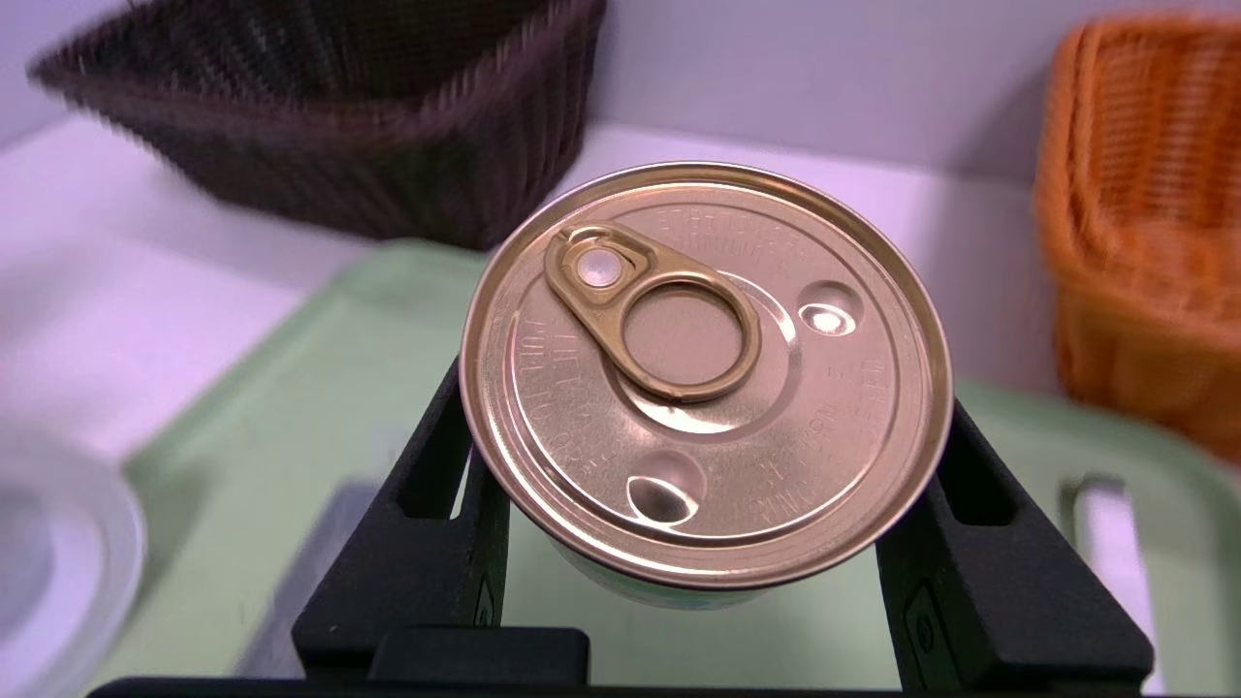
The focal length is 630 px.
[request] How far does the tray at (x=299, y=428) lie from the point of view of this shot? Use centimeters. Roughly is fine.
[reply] 27 centimeters.
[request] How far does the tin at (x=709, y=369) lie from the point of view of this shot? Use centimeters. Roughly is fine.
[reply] 9 centimeters.
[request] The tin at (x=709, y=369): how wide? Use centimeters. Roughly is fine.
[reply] 7 centimeters.
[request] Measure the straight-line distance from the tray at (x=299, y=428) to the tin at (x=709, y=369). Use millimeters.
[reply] 244 millimeters.
